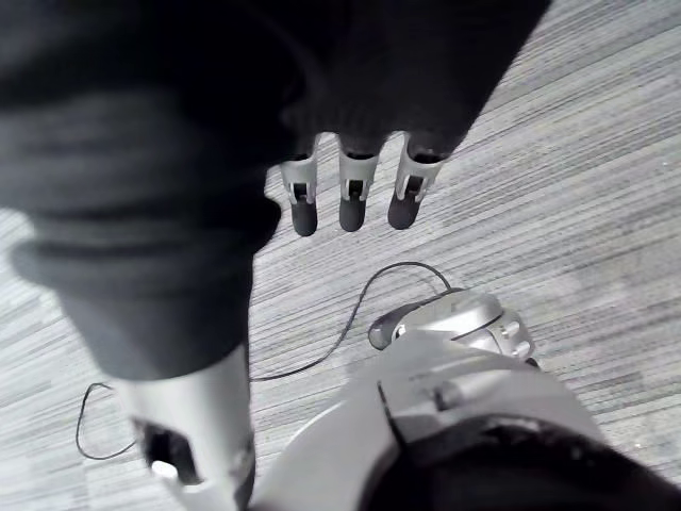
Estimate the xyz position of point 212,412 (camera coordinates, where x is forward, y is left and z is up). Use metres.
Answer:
(0.066, 0.026, -0.031)

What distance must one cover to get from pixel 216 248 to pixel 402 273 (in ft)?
1.834

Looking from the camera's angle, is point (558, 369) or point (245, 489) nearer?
point (245, 489)

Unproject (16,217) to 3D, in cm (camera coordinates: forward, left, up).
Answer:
(94.7, 97.3, 14.2)

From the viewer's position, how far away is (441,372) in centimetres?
13.4

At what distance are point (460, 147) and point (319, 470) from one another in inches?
23.98

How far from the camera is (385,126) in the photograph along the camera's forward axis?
0.081 metres

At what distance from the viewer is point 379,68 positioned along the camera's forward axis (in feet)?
0.205

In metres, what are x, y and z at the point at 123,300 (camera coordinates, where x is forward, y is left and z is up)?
(0.053, 0.036, -0.006)

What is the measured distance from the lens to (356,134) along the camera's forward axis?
8.1 cm

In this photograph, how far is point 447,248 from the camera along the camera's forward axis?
0.577m

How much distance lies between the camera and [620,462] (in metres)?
0.075

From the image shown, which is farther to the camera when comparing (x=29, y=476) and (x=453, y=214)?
(x=29, y=476)

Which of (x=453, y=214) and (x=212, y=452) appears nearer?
(x=212, y=452)

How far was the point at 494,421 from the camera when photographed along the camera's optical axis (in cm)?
8.7

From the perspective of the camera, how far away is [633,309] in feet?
1.597

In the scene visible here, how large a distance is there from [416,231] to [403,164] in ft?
1.523

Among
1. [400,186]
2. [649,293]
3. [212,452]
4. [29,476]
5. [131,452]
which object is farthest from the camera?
[29,476]

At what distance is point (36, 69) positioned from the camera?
0.037 meters

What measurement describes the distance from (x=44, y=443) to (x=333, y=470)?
114.0 cm

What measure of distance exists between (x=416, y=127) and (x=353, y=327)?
0.549 meters

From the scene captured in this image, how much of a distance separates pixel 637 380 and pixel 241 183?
0.659 metres

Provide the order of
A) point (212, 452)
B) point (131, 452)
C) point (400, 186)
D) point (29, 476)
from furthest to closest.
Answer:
point (29, 476)
point (131, 452)
point (400, 186)
point (212, 452)
